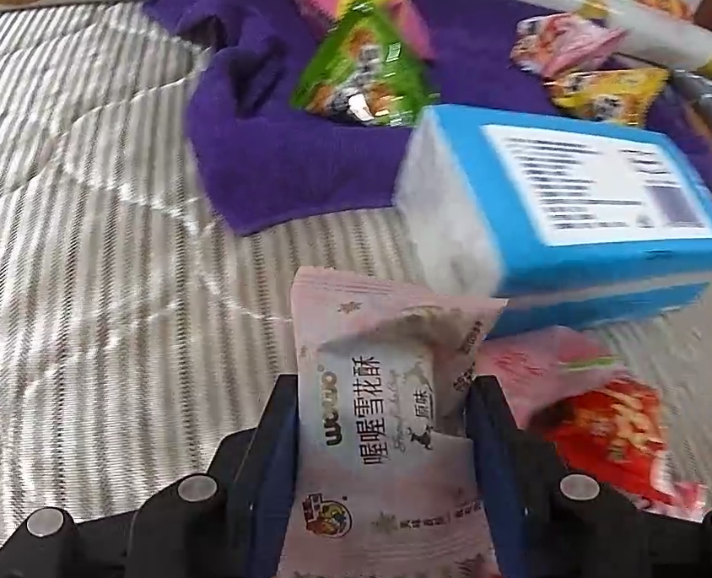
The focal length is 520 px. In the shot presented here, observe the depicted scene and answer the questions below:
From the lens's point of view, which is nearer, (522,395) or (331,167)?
(522,395)

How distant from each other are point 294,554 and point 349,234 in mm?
155

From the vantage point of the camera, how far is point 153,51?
290 mm

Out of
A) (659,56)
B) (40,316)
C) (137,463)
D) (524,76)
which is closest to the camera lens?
(137,463)

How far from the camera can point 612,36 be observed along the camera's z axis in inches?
12.88

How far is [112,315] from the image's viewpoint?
0.606ft

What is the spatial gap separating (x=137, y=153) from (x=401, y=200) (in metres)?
0.133

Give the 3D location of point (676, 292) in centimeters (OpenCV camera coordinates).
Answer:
(16.2, 0.4, 22.7)

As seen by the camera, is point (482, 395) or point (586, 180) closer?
point (482, 395)

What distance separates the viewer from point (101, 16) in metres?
0.308

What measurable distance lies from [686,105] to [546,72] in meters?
0.194

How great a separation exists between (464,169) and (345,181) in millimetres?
62

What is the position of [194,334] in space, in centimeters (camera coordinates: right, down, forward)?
(-6.1, 1.8, 18.9)

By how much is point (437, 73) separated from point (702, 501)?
0.308m

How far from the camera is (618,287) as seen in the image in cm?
20.1

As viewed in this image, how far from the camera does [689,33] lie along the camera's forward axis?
0.469 meters

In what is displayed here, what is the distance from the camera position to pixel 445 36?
14.74 inches

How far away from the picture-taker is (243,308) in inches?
7.88

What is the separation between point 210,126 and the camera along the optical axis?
0.664 ft

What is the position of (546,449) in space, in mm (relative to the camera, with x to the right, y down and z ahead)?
(34, 30, 87)

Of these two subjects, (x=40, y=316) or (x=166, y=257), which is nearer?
(x=40, y=316)

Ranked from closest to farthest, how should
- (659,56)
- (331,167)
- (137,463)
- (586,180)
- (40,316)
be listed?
(137,463)
(40,316)
(586,180)
(331,167)
(659,56)

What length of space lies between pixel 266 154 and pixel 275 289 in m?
0.056
